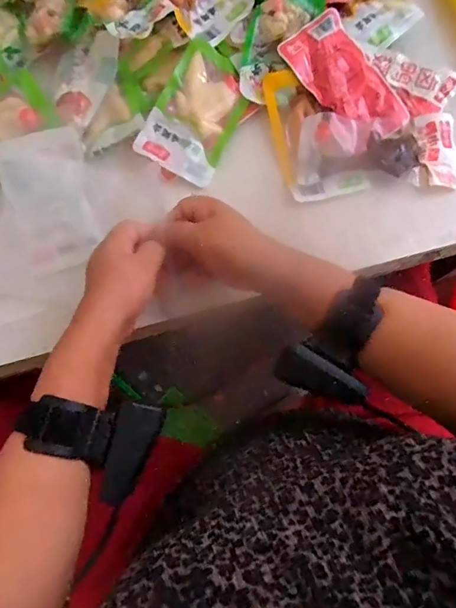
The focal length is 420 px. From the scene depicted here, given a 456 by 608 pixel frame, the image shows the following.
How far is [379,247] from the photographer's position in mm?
423

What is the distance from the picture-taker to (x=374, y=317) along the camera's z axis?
307mm

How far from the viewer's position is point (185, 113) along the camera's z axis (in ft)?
1.403

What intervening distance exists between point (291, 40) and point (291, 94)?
0.052 meters

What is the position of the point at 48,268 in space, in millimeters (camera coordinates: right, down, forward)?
(-170, -33, 402)

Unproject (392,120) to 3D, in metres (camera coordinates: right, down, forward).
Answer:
(0.169, -0.189, 0.435)

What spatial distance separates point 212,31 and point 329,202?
0.222m

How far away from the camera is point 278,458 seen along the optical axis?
1.020 feet

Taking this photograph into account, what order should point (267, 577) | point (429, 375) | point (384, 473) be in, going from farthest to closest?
point (429, 375) > point (384, 473) > point (267, 577)

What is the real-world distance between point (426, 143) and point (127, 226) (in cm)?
31.1

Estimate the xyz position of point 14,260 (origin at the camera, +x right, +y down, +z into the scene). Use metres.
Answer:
(-0.203, -0.041, 0.402)

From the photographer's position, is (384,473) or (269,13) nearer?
(384,473)

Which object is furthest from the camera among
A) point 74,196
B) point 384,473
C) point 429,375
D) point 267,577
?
point 74,196

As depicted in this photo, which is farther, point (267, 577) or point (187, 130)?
point (187, 130)

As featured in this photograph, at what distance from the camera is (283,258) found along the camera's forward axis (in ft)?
1.068

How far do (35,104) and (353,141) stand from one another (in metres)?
0.322

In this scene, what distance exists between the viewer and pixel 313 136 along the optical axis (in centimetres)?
42.7

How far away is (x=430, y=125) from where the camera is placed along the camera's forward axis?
1.414ft

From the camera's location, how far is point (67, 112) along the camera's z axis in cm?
42.8

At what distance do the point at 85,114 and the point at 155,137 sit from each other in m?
0.078

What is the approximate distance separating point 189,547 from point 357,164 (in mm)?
367

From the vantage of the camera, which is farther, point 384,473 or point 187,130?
point 187,130

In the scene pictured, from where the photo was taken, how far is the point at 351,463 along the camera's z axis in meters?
0.228
